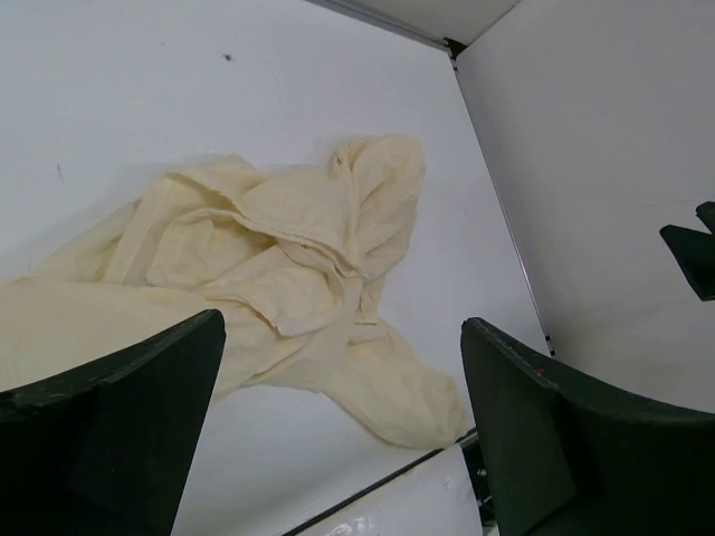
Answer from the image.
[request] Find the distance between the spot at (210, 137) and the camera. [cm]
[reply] 50.3
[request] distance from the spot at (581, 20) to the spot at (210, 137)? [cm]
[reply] 72.2
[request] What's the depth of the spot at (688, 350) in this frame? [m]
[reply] 0.716
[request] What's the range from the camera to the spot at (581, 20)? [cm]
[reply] 79.9
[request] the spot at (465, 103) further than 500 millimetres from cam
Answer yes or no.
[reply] Yes
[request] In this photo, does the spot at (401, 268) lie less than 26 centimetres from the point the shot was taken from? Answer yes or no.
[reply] No
